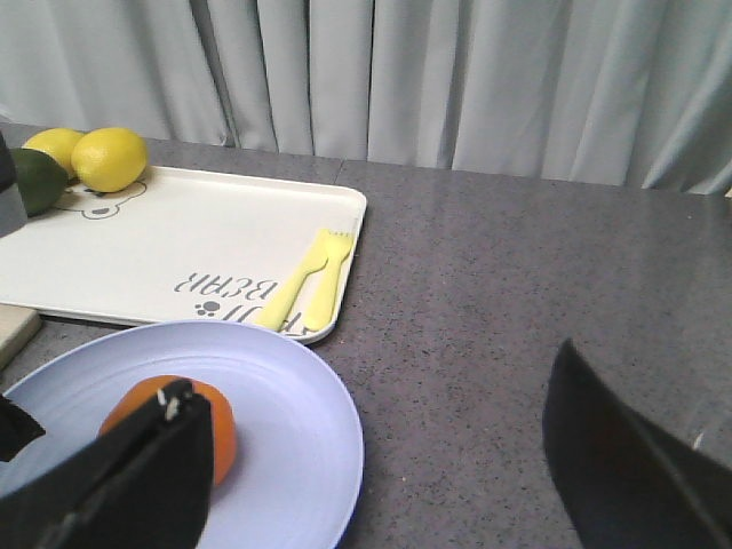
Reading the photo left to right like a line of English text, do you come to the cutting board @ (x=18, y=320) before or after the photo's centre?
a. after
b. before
b
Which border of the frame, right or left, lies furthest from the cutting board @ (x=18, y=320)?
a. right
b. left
a
